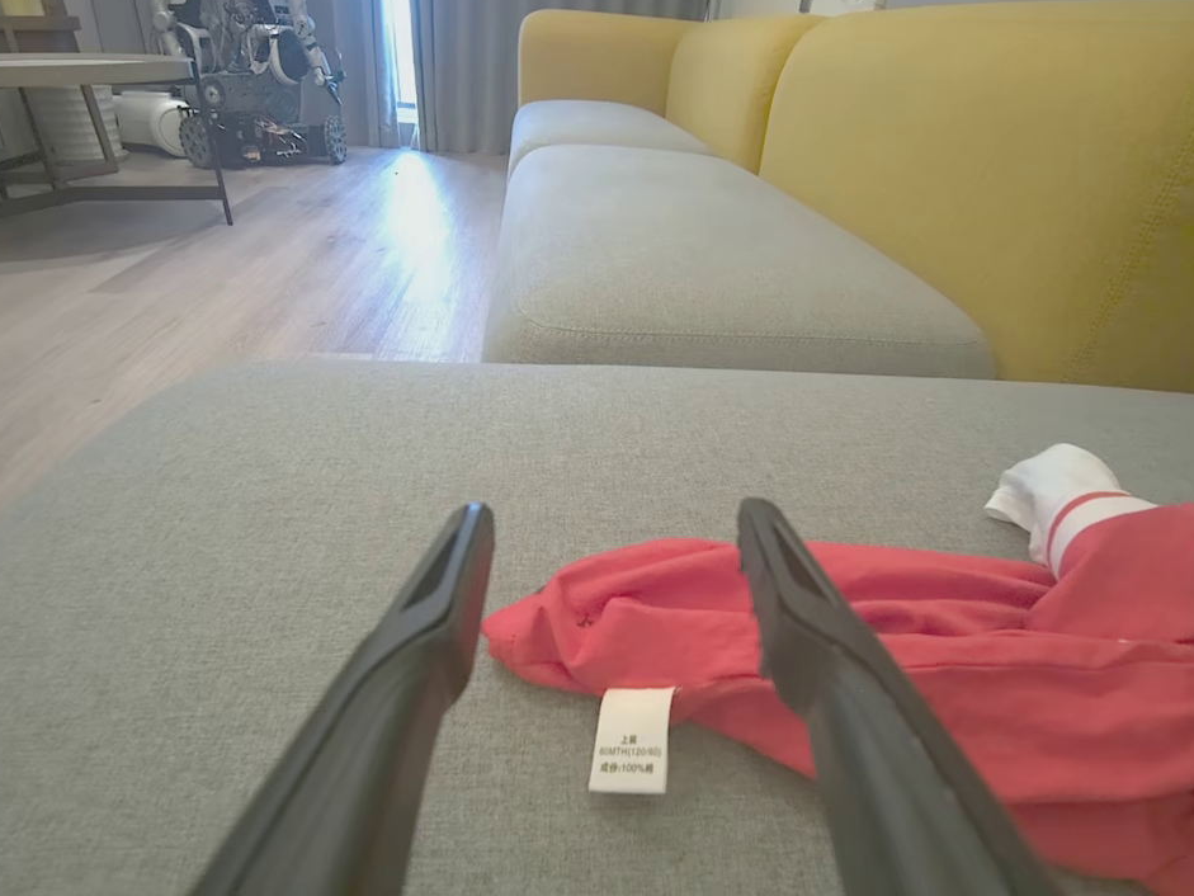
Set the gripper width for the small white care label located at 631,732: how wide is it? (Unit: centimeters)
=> 2.3 cm
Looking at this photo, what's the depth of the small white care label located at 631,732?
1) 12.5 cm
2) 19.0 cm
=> 2
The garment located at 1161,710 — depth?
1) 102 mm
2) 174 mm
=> 2
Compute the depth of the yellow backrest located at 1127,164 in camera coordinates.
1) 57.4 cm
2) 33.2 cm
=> 1
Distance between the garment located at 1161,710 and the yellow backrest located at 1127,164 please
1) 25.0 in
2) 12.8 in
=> 1
